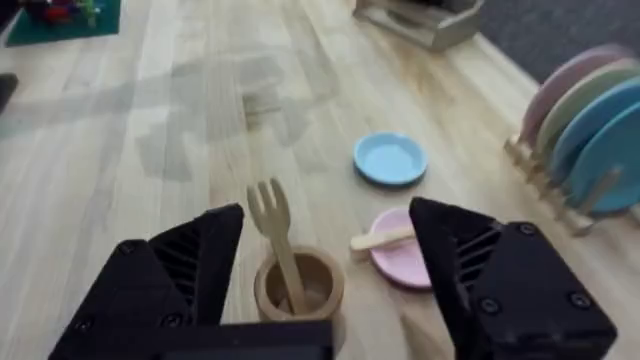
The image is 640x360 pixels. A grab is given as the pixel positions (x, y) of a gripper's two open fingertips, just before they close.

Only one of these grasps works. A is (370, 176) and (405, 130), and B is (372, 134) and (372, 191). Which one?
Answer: B

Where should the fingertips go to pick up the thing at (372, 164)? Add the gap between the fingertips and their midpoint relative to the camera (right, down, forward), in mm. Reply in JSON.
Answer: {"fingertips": [[348, 153], [430, 170]], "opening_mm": 90, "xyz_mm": [70, -14, 396]}

